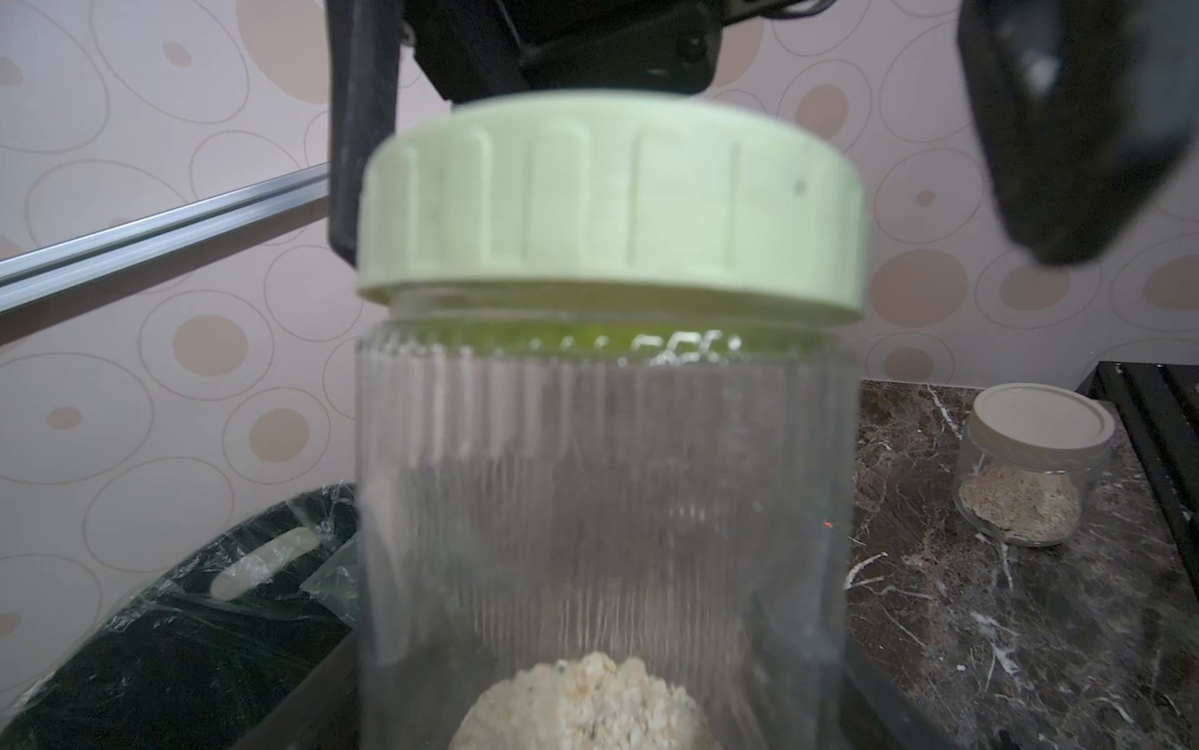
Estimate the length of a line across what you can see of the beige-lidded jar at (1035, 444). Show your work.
True size ≈ 13.2 cm
Endpoints: (1011, 542), (1050, 386)
Size in the image = sqrt((1050 - 1011)^2 + (542 - 386)^2) = 161 px
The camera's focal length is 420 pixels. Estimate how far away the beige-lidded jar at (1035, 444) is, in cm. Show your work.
Distance = focal length * true size / size in the image = 420 * 13.2 / 161 = 34.4 cm
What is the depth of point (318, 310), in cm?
50.5
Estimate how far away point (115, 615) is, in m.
0.24
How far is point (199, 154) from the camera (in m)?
0.41
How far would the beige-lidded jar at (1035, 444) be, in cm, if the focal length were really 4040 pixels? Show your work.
Distance = focal length * true size / size in the image = 4040 * 13.2 / 161 = 331.2 cm
